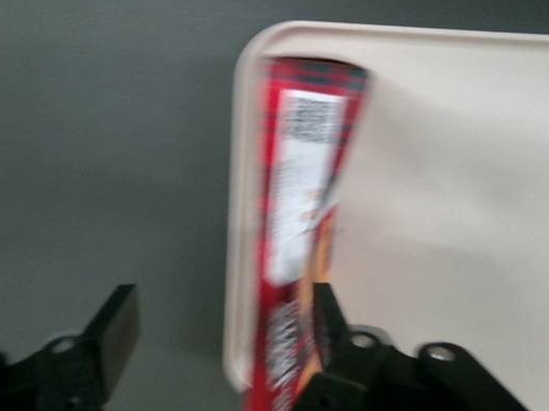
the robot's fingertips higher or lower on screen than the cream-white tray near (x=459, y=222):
lower
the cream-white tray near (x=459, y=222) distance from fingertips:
17.2 centimetres
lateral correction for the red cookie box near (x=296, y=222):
right
